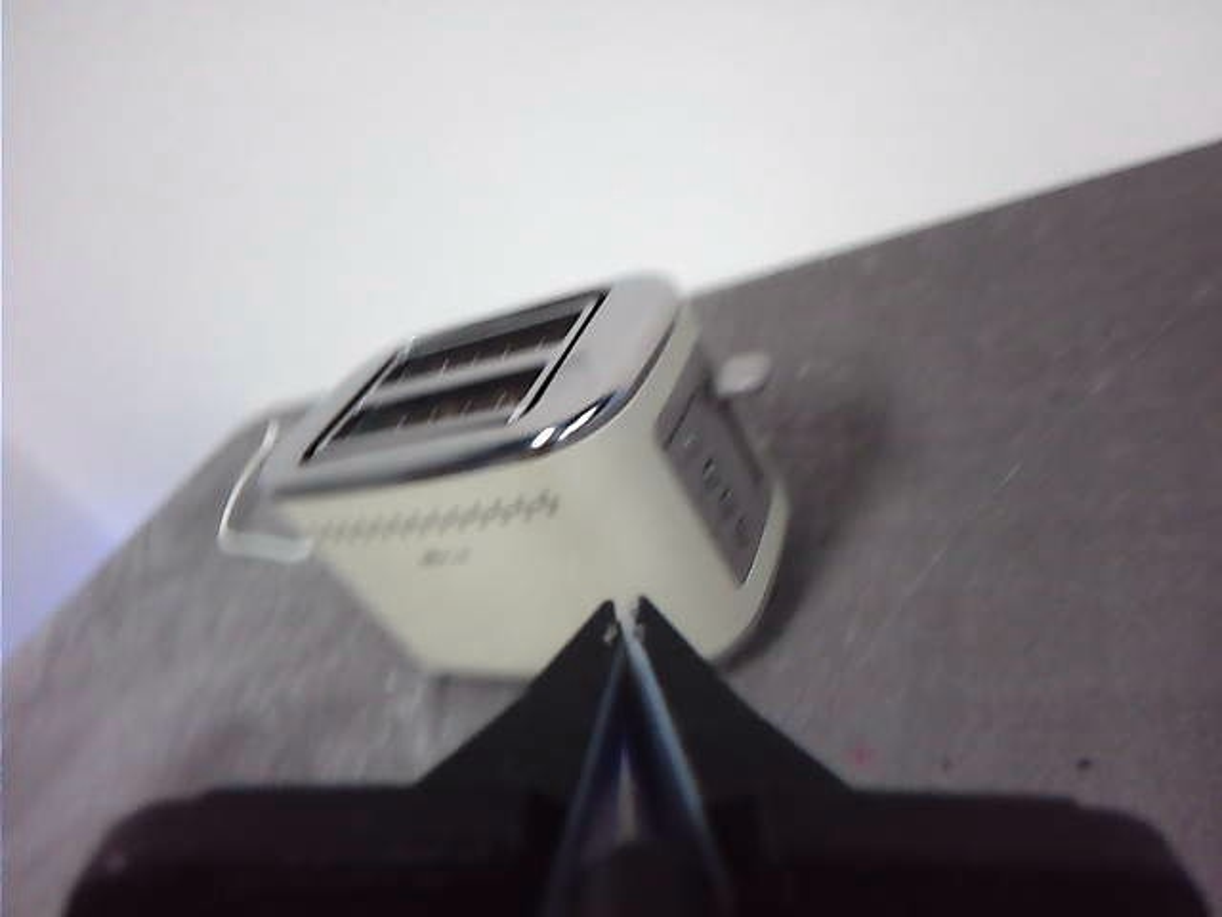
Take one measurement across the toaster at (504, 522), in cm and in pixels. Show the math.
Physical size ≈ 20.4 cm
Endpoints: (484, 322), (520, 675)
Size in pixels = √((520 - 484)² + (675 - 322)²) = 355 px
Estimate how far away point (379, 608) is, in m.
0.505
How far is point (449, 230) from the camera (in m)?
0.884
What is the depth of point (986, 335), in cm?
58.5
